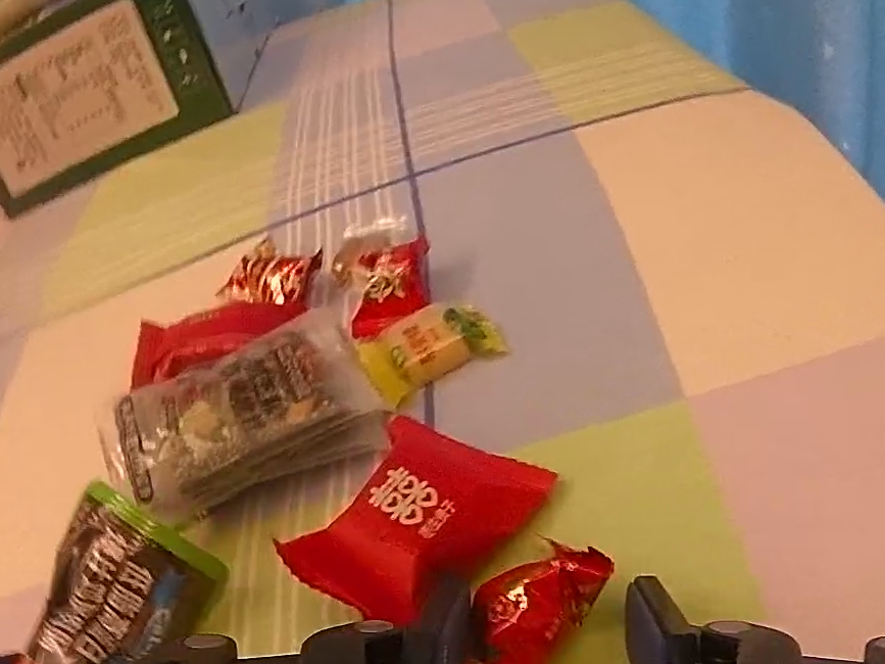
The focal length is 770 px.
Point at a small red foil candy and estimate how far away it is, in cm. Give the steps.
Pixel: (535, 619)
Edge pixels: (480, 585), (558, 647)
Span in the image = √((558 − 480)² + (647 − 585)²) = 100 px
Real span ≈ 2.2 cm
Depth = focal length × real span / span in the image = 770 × 2.2 / 100 = 16.9 cm
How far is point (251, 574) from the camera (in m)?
0.206
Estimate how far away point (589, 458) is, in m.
0.210
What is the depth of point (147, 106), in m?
0.435
